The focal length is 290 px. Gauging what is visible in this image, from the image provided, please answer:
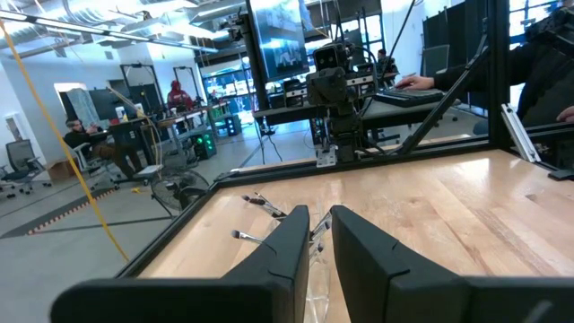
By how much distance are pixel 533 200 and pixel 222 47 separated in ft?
18.309

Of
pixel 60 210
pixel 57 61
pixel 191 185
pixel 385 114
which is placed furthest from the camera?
pixel 57 61

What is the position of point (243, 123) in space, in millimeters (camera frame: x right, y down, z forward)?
(-870, -778, 5514)

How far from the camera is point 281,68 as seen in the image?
4.157ft

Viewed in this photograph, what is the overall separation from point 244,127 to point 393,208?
5.181 metres

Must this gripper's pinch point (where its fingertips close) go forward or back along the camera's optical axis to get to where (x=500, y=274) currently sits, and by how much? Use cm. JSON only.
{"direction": "forward", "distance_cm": 21.9}

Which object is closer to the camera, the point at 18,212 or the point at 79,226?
the point at 79,226

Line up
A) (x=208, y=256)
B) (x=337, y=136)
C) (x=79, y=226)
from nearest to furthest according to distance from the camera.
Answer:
(x=208, y=256), (x=337, y=136), (x=79, y=226)

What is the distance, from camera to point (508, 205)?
45.8cm

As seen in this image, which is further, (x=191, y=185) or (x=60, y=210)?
(x=60, y=210)

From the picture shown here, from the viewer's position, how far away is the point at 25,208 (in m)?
4.030

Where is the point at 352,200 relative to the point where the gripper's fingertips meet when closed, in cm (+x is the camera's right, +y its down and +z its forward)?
(11.7, 5.4, 48.3)

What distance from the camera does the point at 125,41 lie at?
16.244 feet

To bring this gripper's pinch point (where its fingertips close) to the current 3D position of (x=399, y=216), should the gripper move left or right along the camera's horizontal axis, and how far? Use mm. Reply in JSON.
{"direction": "right", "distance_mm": 178}

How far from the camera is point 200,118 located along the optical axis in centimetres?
518.3

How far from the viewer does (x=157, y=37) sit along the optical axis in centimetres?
491.0

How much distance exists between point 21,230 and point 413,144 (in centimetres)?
428.6

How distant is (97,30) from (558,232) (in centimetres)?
541.1

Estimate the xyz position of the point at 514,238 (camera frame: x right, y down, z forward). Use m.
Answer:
(0.300, 0.098, 0.384)

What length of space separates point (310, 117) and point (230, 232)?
73.6cm

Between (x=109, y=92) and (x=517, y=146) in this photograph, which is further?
(x=109, y=92)

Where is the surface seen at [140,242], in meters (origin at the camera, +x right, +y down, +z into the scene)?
(-1.264, 0.664, 2.448)

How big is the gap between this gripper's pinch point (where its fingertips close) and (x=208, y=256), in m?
0.436

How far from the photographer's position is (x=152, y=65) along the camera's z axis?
5.006 meters

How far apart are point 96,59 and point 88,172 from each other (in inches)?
77.39

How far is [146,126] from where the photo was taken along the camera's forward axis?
428.5 centimetres

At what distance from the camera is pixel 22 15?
3466 mm
